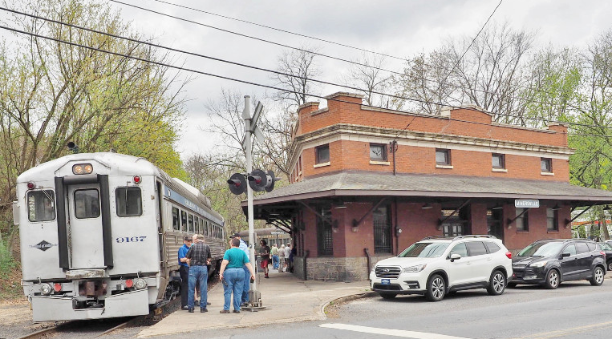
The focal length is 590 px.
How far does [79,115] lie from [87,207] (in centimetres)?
1130

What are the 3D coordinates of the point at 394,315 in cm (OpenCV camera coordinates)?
(188, 312, 1245)

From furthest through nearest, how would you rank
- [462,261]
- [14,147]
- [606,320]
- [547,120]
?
[547,120] > [14,147] > [462,261] > [606,320]

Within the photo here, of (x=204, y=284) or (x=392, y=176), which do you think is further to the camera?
(x=392, y=176)

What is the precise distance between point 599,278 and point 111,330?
1582 cm

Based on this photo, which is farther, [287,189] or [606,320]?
[287,189]

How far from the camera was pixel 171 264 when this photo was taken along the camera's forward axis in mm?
13203

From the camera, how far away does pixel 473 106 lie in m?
27.4

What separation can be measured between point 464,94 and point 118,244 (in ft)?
128

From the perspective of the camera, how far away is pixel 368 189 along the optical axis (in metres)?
19.6

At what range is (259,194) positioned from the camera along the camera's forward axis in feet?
78.9

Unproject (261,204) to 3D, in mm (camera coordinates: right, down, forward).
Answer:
(-1680, 1323, 21880)

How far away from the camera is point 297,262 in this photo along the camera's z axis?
25.7 meters

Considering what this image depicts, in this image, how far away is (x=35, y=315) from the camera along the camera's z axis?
36.0 feet

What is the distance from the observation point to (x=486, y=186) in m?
25.0

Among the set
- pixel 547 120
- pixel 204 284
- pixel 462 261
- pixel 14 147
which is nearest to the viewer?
pixel 204 284

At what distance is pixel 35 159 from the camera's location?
21.7 meters

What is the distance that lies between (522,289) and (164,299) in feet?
36.1

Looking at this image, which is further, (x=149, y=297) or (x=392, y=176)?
(x=392, y=176)

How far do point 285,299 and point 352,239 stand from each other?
6.43 meters

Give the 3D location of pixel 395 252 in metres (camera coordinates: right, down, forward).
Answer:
(3.48, 3.24, 22.72)

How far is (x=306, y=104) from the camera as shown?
82.9 ft

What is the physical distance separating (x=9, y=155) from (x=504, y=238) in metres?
20.7
